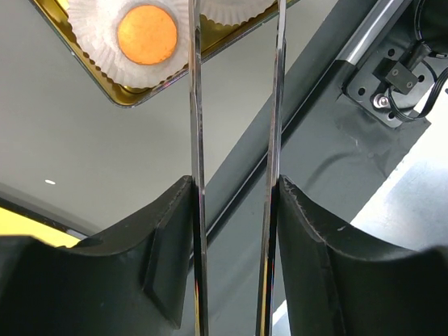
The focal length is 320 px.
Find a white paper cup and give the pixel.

x=228, y=5

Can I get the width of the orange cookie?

4.3 cm

